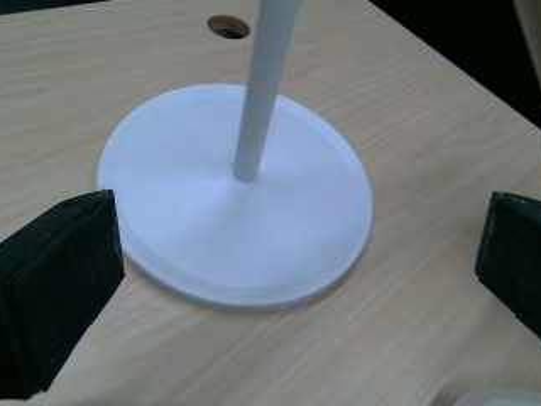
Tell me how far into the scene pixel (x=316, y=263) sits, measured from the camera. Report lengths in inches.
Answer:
approximately 10.0in
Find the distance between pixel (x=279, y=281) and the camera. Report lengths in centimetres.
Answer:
approximately 24.0cm
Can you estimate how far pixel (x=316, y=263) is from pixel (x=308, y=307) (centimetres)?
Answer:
approximately 3.0cm
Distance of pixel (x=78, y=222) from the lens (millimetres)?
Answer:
approximately 76mm
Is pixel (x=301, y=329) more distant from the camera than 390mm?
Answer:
no
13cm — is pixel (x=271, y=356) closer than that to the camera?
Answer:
no
